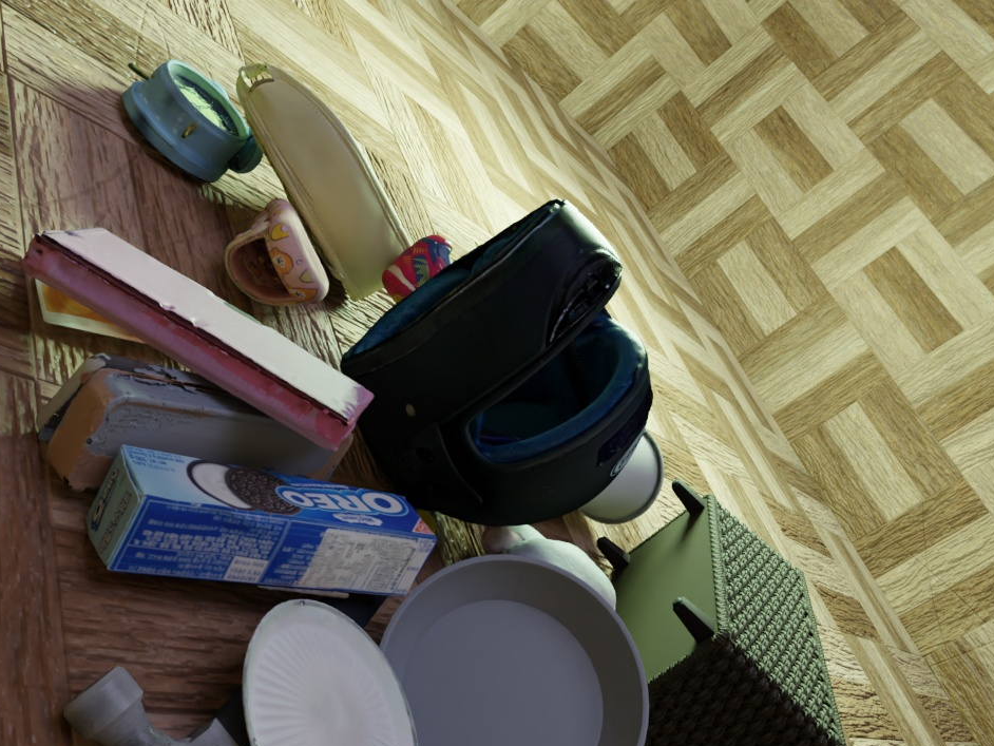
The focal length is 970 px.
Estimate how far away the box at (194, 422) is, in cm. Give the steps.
Edge pixels: (46, 450), (352, 436)
True span parallel to the image plane ~ 20.8 cm
Apparent span = sqrt((352 - 46)**2 + (450 - 436)**2) = 306 px
Distance = focal length * true span / apparent span = 970 * 20.8 / 306 = 65.9 cm
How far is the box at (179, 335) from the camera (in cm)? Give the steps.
Edge pixels: (37, 233), (357, 422)
True span parallel to the image plane ~ 25.2 cm
Apparent span = sqrt((357 - 37)**2 + (422 - 233)**2) = 372 px
Distance = focal length * true span / apparent span = 970 * 25.2 / 372 = 65.7 cm
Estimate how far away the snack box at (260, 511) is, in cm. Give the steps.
Edge pixels: (91, 504), (424, 563)
True span parallel to the image plane ~ 22.2 cm
Apparent span = sqrt((424 - 91)**2 + (563 - 504)**2) = 338 px
Distance = focal length * true span / apparent span = 970 * 22.2 / 338 = 63.7 cm
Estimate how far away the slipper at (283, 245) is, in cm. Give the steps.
Edge pixels: (269, 201), (318, 302)
True span parallel to the image plane ~ 10.2 cm
Apparent span = sqrt((318 - 269)**2 + (302 - 201)**2) = 112 px
Distance = focal length * true span / apparent span = 970 * 10.2 / 112 = 88.3 cm
